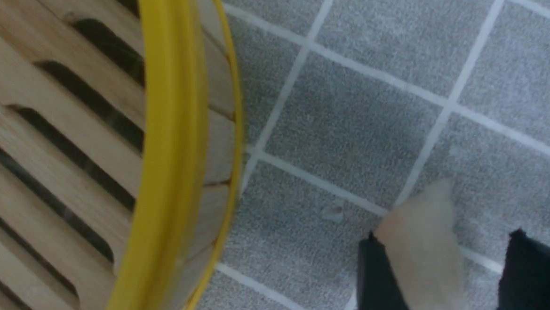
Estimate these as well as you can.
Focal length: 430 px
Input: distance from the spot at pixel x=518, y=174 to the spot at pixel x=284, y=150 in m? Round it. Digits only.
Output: 0.08
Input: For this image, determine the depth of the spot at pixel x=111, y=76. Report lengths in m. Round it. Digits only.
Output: 0.13
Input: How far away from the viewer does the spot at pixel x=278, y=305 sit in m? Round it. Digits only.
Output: 0.14
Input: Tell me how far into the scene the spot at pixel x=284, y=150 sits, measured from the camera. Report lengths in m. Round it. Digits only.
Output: 0.15
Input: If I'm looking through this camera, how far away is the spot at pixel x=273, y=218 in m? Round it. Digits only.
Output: 0.15
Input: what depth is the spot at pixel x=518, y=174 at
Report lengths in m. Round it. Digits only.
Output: 0.14
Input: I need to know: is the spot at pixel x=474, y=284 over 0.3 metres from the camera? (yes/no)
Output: no
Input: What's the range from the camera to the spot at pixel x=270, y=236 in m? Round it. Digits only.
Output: 0.14
